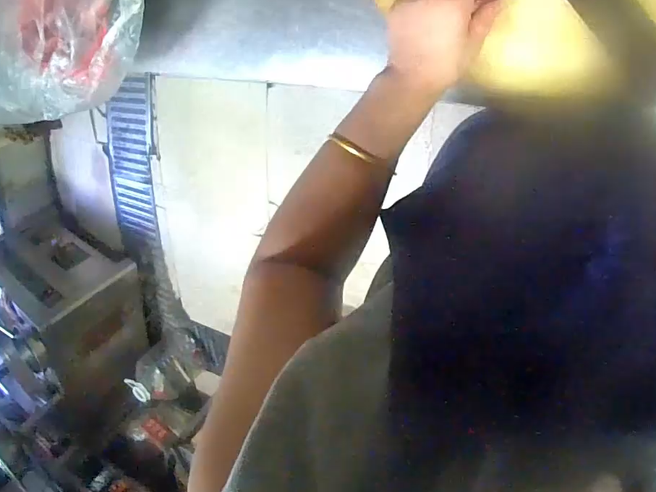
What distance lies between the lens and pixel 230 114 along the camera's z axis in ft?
5.065

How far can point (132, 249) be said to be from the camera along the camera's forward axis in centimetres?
198.8

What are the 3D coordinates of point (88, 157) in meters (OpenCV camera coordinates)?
(-1.216, -0.375, 1.947)

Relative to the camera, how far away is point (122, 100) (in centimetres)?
184.6

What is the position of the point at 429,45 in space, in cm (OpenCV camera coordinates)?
(8.0, -16.8, 34.0)

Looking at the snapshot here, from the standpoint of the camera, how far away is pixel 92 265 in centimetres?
190.6

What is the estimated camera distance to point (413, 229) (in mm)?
308

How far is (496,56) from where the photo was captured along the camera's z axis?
0.373m

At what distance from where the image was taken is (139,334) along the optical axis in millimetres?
2033

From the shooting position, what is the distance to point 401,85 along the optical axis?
0.356 metres

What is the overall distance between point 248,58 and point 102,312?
170.2cm

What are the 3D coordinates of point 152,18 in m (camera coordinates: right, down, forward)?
(-0.331, -0.370, 0.662)

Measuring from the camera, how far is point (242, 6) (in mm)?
563
